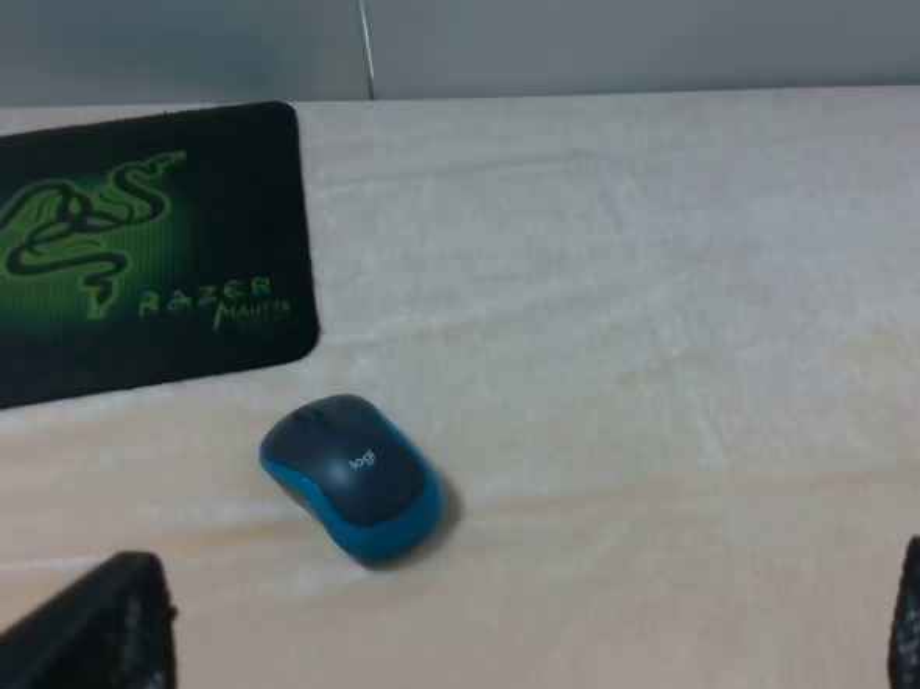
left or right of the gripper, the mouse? left
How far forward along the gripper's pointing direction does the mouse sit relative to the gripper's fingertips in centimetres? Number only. 26.1
